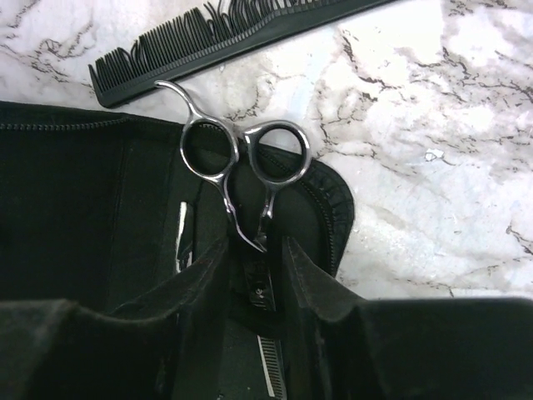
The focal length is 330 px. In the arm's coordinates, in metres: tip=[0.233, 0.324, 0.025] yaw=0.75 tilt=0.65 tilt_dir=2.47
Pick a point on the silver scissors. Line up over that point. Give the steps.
Silver scissors: pixel (251, 135)
Spot straight below the gripper: (256, 242)
Error right in the picture ≈ -0.001 m
Error up in the picture ≈ 0.049 m
Picture right, in the arm's axes = (cos(yaw), sin(yaw)) = (cos(0.75), sin(0.75)) = (0.732, 0.682)
Picture up, in the arm's axes = (-sin(yaw), cos(yaw)) = (-0.682, 0.732)
Move = error right × picture right + error up × picture up = -0.001 × (0.732, 0.682) + 0.049 × (-0.682, 0.732) = (-0.034, 0.035) m
Target = tip + move = (0.233, 0.324) + (-0.034, 0.035) = (0.199, 0.359) m
Distance to move = √((-0.034)² + 0.035²) = 0.049 m
Lined up to begin with (within 0.02 m)? 0.049 ≥ 0.02, so no
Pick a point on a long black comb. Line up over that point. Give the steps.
Long black comb: pixel (189, 43)
Spot straight below the gripper: (256, 242)
Error right in the picture ≈ -0.027 m
Error up in the picture ≈ 0.087 m
Picture right, in the arm's axes = (cos(yaw), sin(yaw)) = (cos(0.75), sin(0.75)) = (0.732, 0.682)
Picture up, in the arm's axes = (-sin(yaw), cos(yaw)) = (-0.682, 0.732)
Move = error right × picture right + error up × picture up = -0.027 × (0.732, 0.682) + 0.087 × (-0.682, 0.732) = (-0.079, 0.045) m
Target = tip + move = (0.233, 0.324) + (-0.079, 0.045) = (0.154, 0.369) m
Distance to move = √((-0.079)² + 0.045²) = 0.091 m
Lined up to begin with (within 0.02 m)? 0.091 ≥ 0.02, so no
